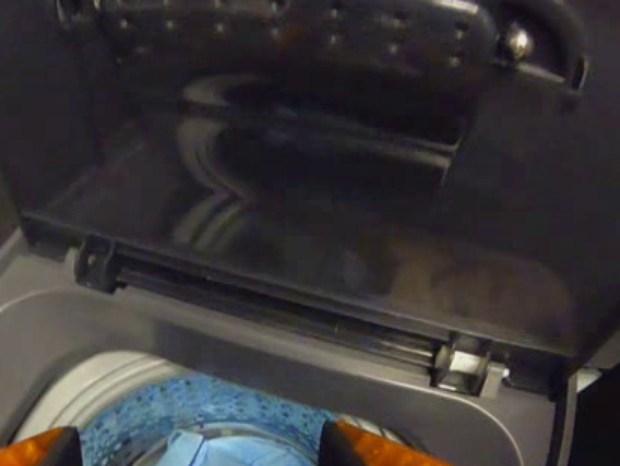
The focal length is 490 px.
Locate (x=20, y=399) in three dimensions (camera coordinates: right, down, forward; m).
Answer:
(-0.195, 0.134, 0.280)

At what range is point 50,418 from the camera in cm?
29.7

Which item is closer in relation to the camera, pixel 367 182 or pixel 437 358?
pixel 367 182

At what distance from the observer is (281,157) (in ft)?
0.649

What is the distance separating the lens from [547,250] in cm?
19.6

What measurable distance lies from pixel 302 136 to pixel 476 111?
0.220 ft

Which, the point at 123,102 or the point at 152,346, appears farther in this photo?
the point at 152,346

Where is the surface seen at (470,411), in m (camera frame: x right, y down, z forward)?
(0.094, 0.110, 0.248)

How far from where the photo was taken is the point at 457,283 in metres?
0.225

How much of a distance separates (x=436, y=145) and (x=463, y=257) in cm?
6.6

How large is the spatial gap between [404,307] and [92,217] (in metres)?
0.182

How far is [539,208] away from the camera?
18.2 centimetres

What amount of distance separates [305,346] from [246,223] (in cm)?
9.1

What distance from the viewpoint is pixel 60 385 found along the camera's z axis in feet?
1.026

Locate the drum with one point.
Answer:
(129, 405)

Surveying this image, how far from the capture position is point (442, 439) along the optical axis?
0.272 metres

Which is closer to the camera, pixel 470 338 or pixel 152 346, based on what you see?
pixel 470 338

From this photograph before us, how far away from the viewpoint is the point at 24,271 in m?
0.285
